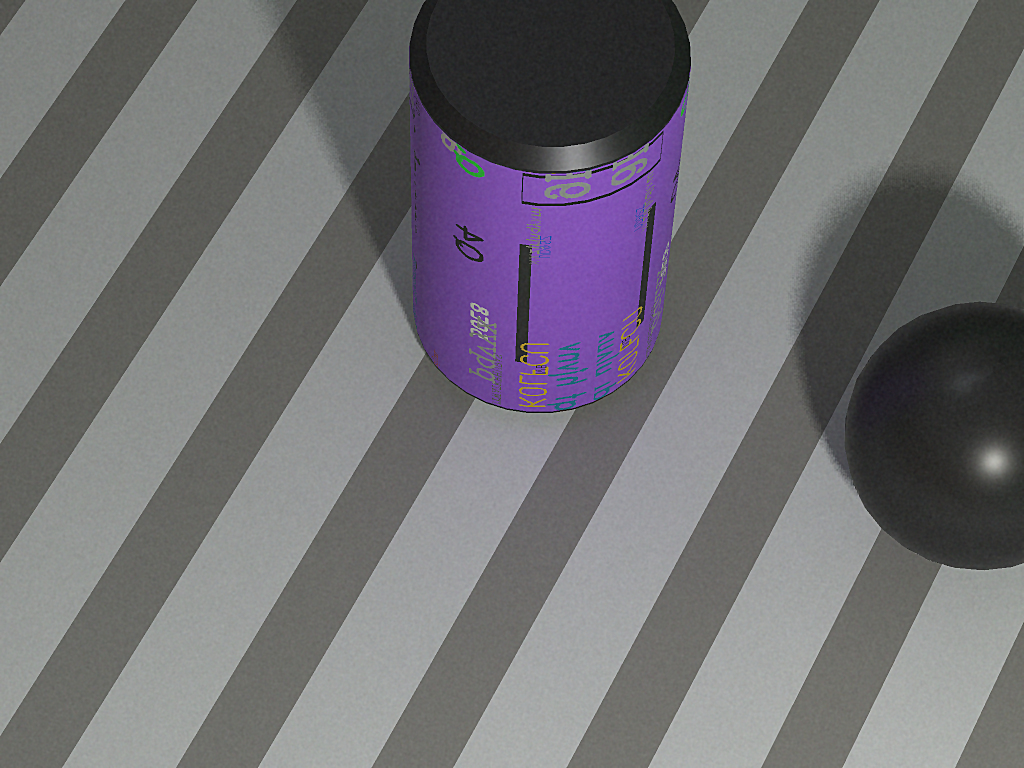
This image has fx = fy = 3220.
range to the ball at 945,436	770 millimetres
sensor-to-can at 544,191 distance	743 millimetres
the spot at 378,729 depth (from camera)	795 millimetres
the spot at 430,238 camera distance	790 millimetres
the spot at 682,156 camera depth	881 millimetres
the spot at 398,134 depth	882 millimetres
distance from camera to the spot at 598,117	739 millimetres
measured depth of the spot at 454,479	830 millimetres
